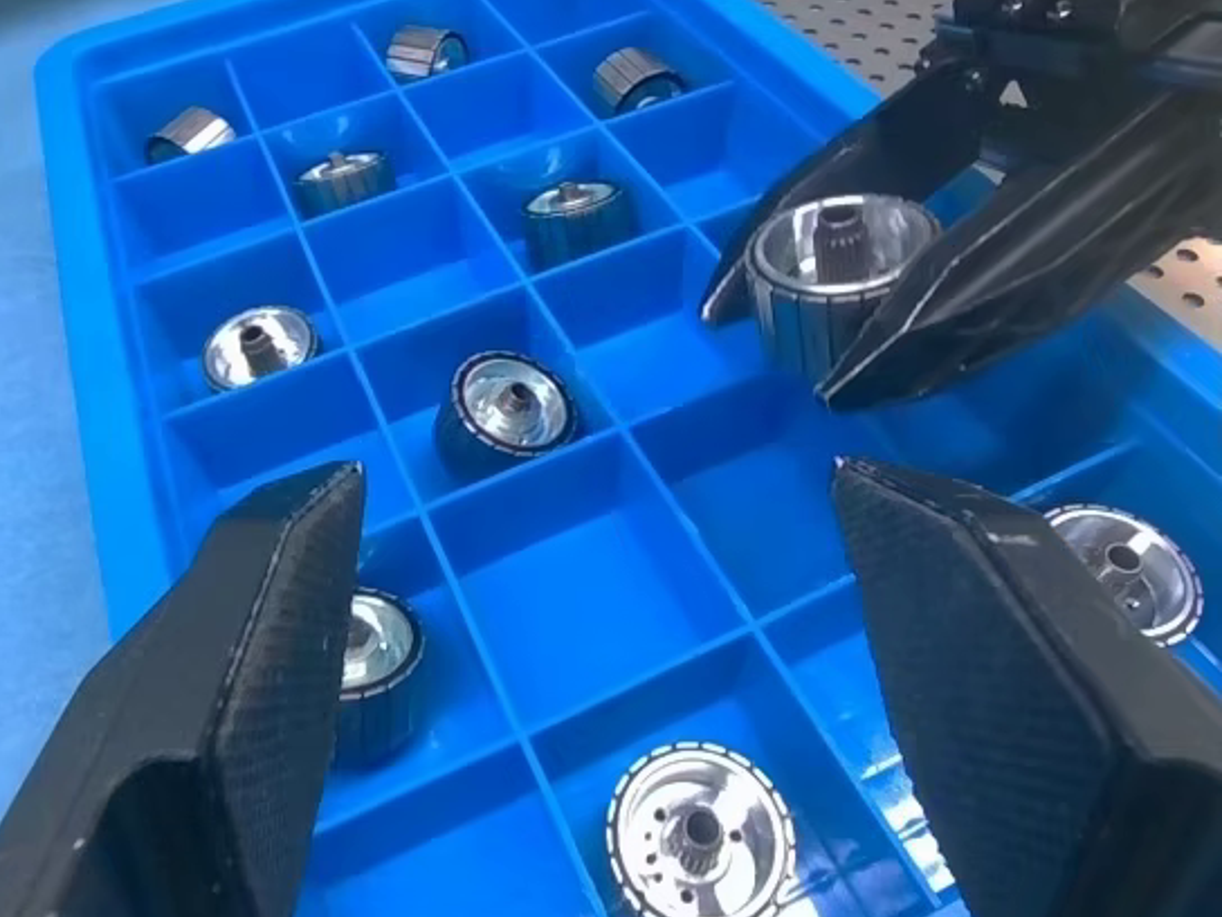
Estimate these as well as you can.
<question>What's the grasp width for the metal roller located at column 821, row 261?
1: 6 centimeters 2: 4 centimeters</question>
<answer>2: 4 centimeters</answer>
